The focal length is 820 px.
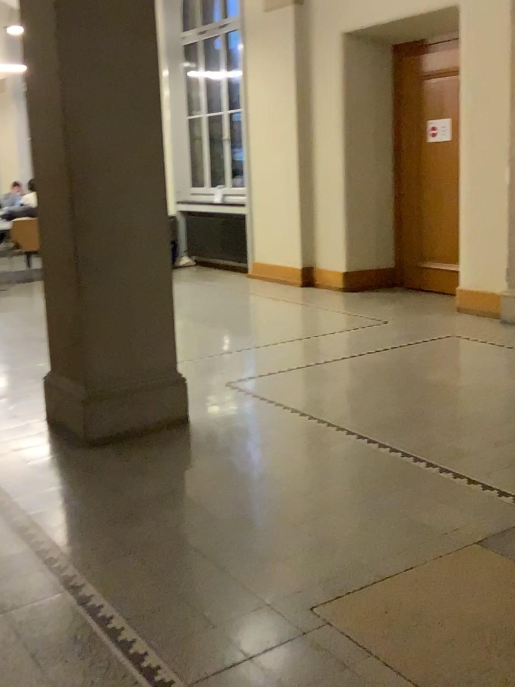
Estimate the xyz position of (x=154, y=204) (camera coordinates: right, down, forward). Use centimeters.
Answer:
(-55, -73, 428)

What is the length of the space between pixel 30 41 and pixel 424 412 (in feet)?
9.44

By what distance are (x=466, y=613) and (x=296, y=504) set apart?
98 cm

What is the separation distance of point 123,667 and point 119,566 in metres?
0.60

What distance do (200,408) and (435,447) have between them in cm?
145

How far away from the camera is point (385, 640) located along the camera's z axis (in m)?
2.47

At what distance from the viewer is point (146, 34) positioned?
4.04 meters

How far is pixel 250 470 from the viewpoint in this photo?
3.83 m

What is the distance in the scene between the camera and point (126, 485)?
370 cm

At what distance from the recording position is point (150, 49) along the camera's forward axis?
13.4 ft

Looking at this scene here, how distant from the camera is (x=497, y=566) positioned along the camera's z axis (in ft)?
9.43

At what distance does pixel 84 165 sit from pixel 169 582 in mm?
2137

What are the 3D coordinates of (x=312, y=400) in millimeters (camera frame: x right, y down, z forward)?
(320, 333, 4824)

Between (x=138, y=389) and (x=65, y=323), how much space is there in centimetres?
53

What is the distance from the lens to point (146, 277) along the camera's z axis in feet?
14.2

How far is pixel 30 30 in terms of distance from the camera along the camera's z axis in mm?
4135

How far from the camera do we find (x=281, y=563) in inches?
117

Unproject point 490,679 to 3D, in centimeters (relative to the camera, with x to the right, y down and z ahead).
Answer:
(63, 90, 228)
